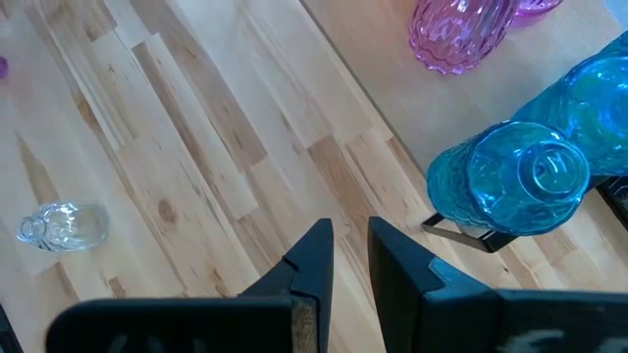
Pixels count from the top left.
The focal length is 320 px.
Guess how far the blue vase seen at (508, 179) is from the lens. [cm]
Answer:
15.0 cm
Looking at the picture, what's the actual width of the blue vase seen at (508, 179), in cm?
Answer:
5.7 cm
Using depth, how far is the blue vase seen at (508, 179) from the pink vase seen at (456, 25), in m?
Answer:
0.123 m
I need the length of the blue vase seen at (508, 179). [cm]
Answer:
9.2 cm
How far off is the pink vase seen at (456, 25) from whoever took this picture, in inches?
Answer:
8.5 in
